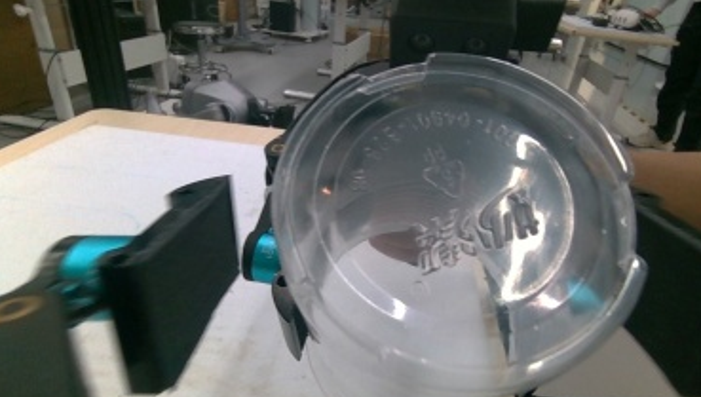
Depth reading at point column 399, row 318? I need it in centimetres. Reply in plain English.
From the viewpoint of this photo, point column 399, row 318 is 8.3 cm away.
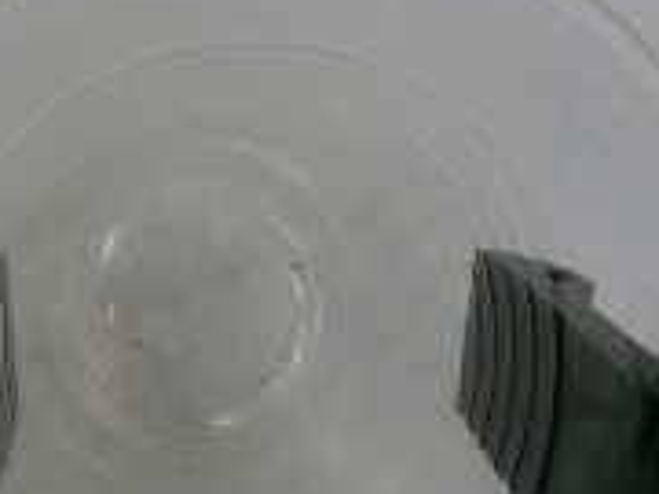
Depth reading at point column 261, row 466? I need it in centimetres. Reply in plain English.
From the viewpoint of this photo, point column 261, row 466 is 15.0 cm away.
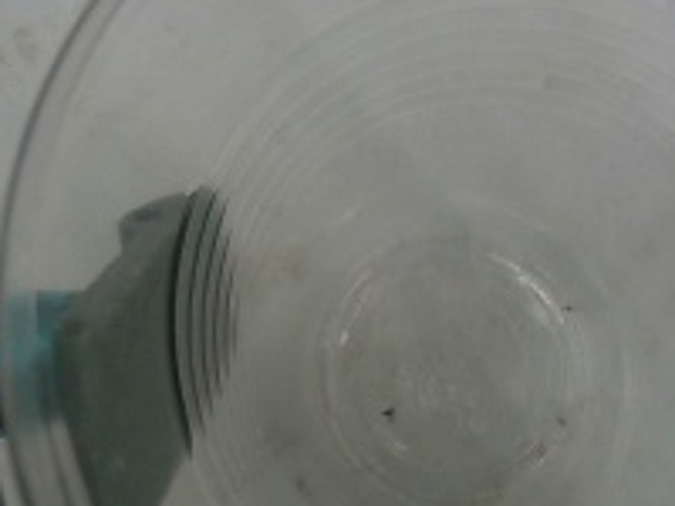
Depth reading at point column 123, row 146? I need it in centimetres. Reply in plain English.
From the viewpoint of this photo, point column 123, row 146 is 14.7 cm away.
